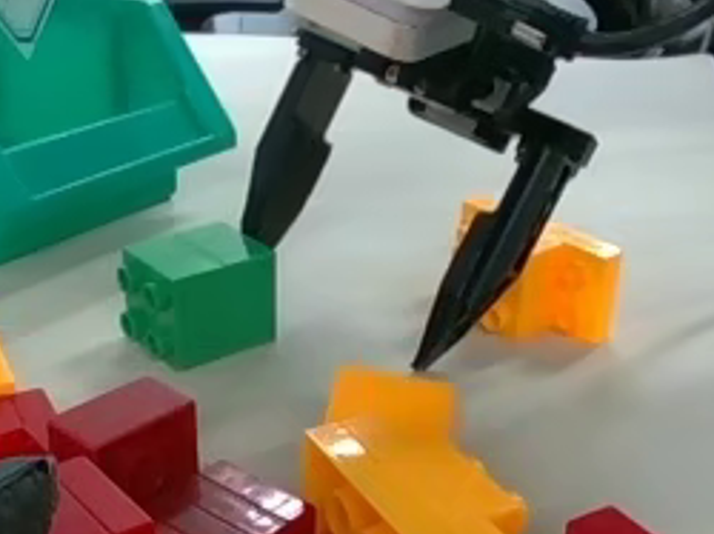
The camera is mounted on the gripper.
[INFO] the green block at (201,284) measured width (mm): 49
